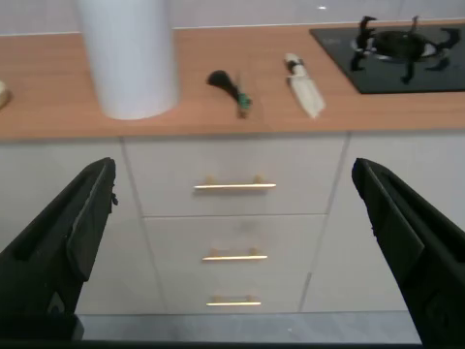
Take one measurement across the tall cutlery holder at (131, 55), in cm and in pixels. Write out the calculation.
True size ≈ 12.6 cm
Endpoints: (89, 62), (173, 50)
Size in pixels = √((173 − 89)² + (62 − 50)²) = 85 px
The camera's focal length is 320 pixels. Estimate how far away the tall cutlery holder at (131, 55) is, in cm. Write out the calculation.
Distance from the camera = focal length × true size ÷ size in pixels = 320 × 12.6 ÷ 85 = 47.4 cm
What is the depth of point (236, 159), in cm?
55.9
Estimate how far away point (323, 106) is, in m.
0.52
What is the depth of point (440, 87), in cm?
57.4
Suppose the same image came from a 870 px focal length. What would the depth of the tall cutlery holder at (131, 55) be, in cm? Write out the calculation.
Distance from the camera = focal length × true size ÷ size in pixels = 870 × 12.6 ÷ 85 = 129.0 cm
